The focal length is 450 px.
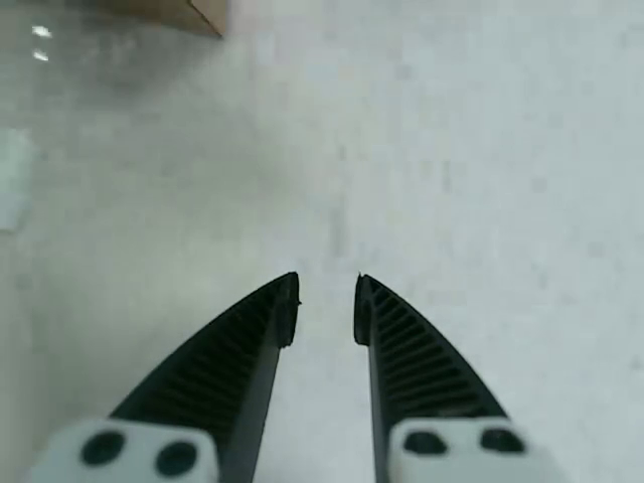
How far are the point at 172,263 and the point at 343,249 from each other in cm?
7.1

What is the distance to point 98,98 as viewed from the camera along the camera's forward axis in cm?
18.0

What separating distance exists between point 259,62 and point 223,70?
14 mm

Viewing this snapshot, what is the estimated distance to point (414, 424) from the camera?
3.09 inches

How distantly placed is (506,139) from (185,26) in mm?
131

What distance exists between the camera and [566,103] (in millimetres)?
176

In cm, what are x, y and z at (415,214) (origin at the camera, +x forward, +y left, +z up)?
(18.3, -3.4, 1.1)

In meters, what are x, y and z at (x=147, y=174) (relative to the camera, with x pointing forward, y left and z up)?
(0.183, 0.074, 0.027)

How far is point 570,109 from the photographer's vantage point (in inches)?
6.94

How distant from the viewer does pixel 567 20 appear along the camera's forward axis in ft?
0.564

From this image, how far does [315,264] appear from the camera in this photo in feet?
0.612

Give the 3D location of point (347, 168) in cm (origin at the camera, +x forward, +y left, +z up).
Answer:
(18.1, -0.7, 2.9)

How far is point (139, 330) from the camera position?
192 mm

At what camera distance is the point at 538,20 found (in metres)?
0.172

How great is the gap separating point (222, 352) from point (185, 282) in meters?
0.095

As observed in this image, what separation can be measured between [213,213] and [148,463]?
12.5cm

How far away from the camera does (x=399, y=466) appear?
71 mm

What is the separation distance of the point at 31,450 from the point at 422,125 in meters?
0.219
